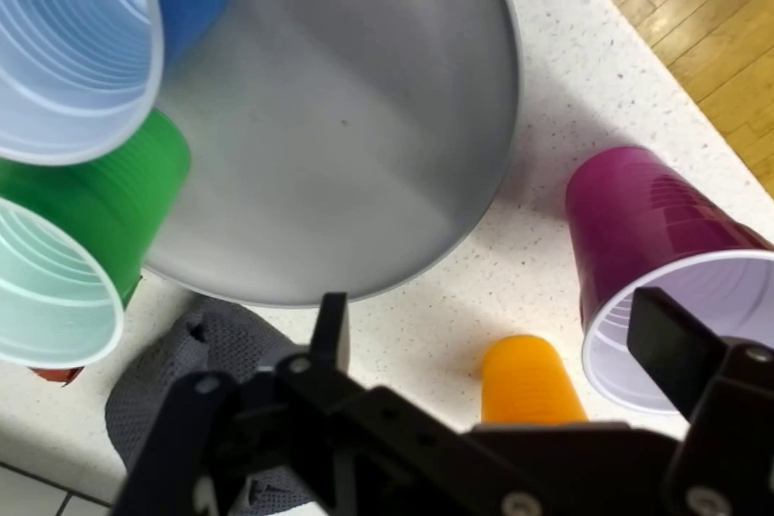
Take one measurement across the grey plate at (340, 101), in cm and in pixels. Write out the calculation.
Physical size ≈ 17.3 cm
Opposite edges: (193, 153), (508, 153)
Size in pixels = 508 − 193 = 315 px
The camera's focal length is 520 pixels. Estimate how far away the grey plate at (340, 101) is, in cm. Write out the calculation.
Distance from the camera = focal length × physical size / size in pixels = 520 × 17.3 / 315 = 28.6 cm
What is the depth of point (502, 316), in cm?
36.5
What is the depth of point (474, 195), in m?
0.29
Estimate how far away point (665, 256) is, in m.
0.19
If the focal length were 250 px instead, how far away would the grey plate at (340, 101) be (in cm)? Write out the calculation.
Distance from the camera = focal length × physical size / size in pixels = 250 × 17.3 / 315 = 13.7 cm
